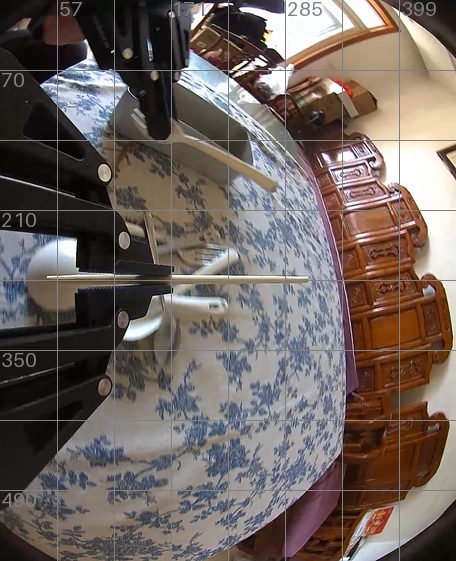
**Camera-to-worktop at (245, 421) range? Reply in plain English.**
Approximately 21.1 centimeters.

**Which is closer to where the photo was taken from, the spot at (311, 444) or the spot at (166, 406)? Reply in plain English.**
The spot at (166, 406) is closer.

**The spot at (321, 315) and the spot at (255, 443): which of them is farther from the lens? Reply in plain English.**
The more distant is the spot at (321, 315).

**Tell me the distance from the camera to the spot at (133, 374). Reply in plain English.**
About 15.1 centimeters.

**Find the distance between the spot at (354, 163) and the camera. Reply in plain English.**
Close to 130.0 centimeters.

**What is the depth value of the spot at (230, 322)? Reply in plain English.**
Approximately 24.0 centimeters.

